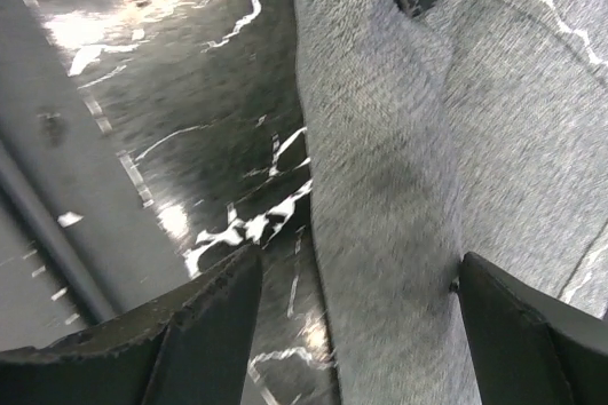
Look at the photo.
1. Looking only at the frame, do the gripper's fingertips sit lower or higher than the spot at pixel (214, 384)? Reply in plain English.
The gripper's fingertips are higher in the frame.
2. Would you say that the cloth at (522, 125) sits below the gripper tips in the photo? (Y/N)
N.
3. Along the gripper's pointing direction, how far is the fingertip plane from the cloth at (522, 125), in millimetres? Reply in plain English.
70 millimetres or so.
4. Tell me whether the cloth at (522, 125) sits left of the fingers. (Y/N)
N
